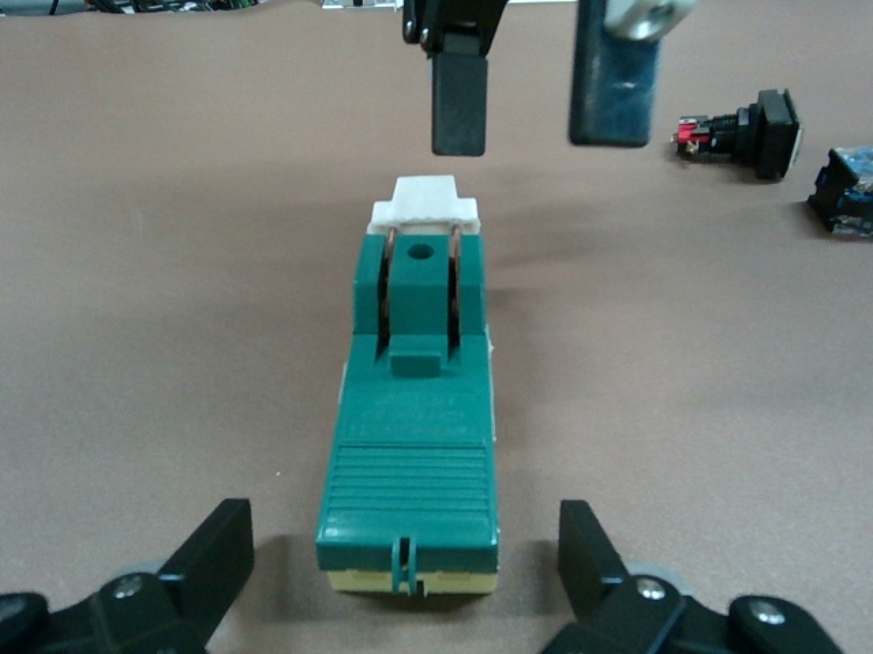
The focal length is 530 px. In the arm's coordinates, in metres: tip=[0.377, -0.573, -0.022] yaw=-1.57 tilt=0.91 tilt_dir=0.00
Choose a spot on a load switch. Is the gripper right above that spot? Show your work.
Load switch: at (413, 450)
Spot straight below the gripper: (407, 532)
Error right in the picture ≈ 0.004 m
Error up in the picture ≈ 0.003 m
Picture right, in the arm's axes = (cos(yaw), sin(yaw)) = (cos(-1.57), sin(-1.57)) = (0.001, -1.000)
Picture up, in the arm's axes = (-sin(yaw), cos(yaw)) = (1.000, 0.001)
Move = error right · picture right + error up · picture up = 0.004 · (0.001, -1.000) + 0.003 · (1.000, 0.001) = (0.003, -0.004) m
Target = tip + move = (0.377, -0.573) + (0.003, -0.004) = (0.380, -0.577) m
Distance to move = √(0.003² + (-0.004)²) = 0.005 m
Lined up (within 0.02 m)? 0.005 < 0.02, so yes
